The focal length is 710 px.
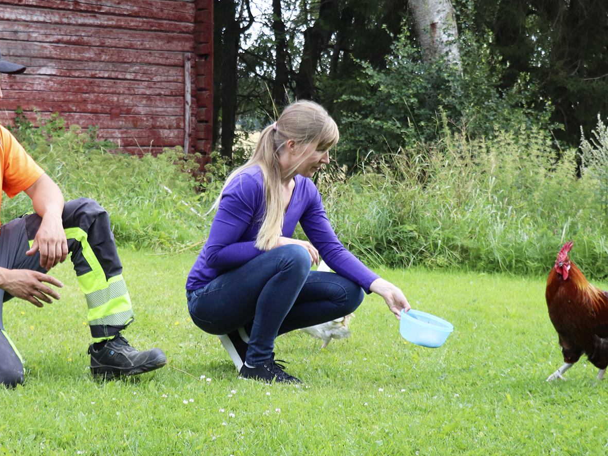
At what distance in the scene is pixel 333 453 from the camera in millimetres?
2834

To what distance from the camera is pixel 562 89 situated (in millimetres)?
16177

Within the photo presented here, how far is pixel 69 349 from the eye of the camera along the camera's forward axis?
4.30 m

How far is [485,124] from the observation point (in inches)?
509

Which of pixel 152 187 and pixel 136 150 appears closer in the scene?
pixel 152 187

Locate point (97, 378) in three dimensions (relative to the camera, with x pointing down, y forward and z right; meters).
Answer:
(0.78, 3.71, -1.08)

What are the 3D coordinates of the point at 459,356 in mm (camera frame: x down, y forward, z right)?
(825, 4592, 998)

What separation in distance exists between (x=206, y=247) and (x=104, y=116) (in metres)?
9.42

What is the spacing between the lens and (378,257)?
806cm

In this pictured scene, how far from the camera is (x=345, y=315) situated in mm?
4361

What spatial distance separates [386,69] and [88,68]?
6.43 meters

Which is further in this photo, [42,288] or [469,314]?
[469,314]

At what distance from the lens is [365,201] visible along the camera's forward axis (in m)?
8.64

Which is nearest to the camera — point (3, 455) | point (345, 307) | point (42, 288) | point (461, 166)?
point (3, 455)

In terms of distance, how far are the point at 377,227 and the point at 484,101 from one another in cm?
601

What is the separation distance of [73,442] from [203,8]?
1134 centimetres

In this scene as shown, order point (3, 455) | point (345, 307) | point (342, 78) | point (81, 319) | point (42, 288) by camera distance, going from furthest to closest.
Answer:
1. point (342, 78)
2. point (81, 319)
3. point (345, 307)
4. point (42, 288)
5. point (3, 455)

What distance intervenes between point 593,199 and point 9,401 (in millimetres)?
7105

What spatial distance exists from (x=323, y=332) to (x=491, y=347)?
3.77ft

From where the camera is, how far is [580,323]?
3.91 m

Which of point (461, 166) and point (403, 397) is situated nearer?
point (403, 397)

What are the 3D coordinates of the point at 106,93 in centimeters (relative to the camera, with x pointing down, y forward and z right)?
(-240, 1256, -353)

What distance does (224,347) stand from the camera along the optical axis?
14.8 feet
